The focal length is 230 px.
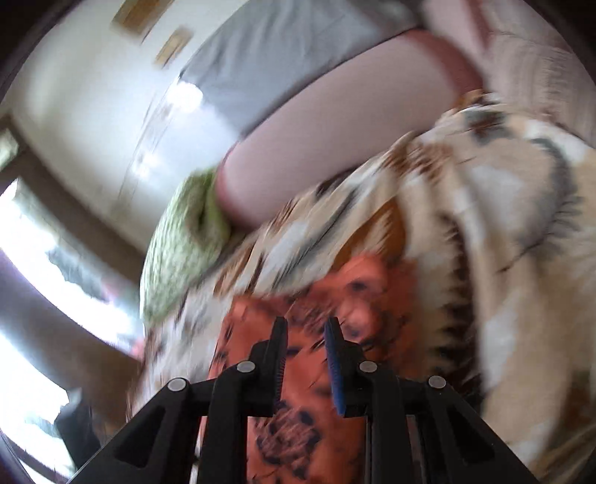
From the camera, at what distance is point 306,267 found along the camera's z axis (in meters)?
0.357

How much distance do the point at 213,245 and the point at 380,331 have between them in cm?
53.3

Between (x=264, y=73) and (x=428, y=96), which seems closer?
(x=428, y=96)

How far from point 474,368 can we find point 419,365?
0.050 metres

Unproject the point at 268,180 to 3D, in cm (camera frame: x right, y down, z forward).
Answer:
(-8.5, -20.7, 55.5)

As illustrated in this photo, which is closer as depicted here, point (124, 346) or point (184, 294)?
point (184, 294)

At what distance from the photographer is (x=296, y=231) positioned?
44.6cm

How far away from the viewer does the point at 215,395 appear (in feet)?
0.201

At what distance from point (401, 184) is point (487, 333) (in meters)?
0.243

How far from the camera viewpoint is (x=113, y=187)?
3.082 ft

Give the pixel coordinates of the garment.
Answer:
(298, 427)

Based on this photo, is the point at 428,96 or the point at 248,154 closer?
the point at 428,96

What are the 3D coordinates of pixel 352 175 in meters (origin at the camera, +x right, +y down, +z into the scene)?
(0.102, -0.172, 0.430)

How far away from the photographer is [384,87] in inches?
14.12

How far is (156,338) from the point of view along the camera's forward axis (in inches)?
28.10

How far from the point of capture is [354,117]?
415mm

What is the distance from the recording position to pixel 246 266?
20.27 inches

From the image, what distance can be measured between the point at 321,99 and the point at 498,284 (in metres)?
0.501
